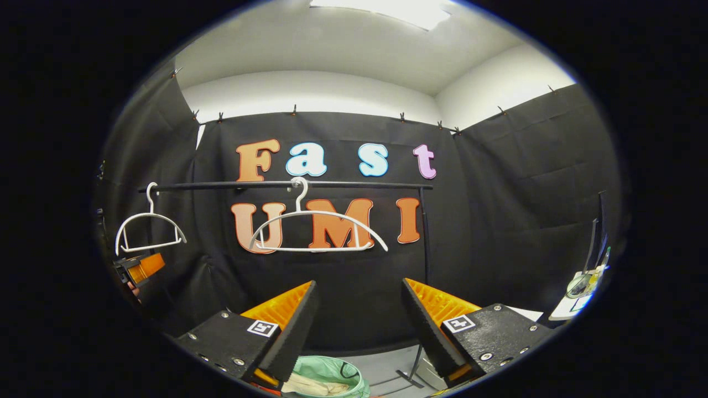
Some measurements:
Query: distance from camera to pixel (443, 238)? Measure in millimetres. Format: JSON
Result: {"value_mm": 1125}
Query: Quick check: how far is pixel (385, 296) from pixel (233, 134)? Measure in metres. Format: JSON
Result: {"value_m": 1.589}
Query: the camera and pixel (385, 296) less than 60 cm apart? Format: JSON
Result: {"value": false}
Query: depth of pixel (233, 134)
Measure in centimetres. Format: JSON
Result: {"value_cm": 90.1}
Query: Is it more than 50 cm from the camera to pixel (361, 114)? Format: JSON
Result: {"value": true}
